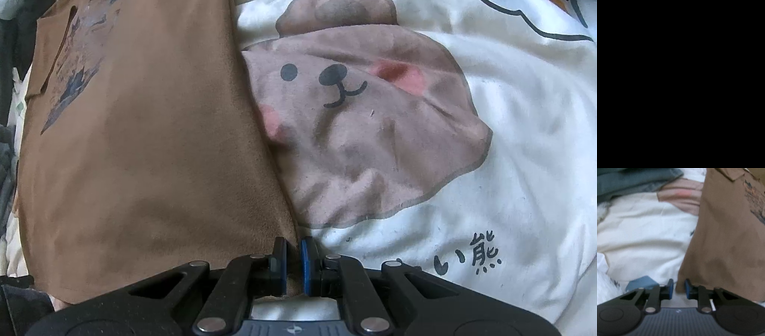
depth from camera for the surface at (612, 250)
I need it in cm. -> 13.0
Let me check the distance from the brown collared shirt at (731, 245) to the surface at (678, 211). I need it in cm. -> 12.8
Is the brown collared shirt at (731, 245) more distant from the camera than 10cm? Yes or no? -> Yes
The surface at (650, 230) closer than the surface at (715, 202)? Yes or no? -> Yes
What's the camera depth reading for the surface at (748, 286), in cm? -> 18.5
Along the viewing direction, how far away is the surface at (678, 211), in cm? -> 16.3
Quick one: depth of the surface at (727, 246), in cm? -> 18.0
Say the depth of the surface at (674, 249). I need it in cm. -> 15.8
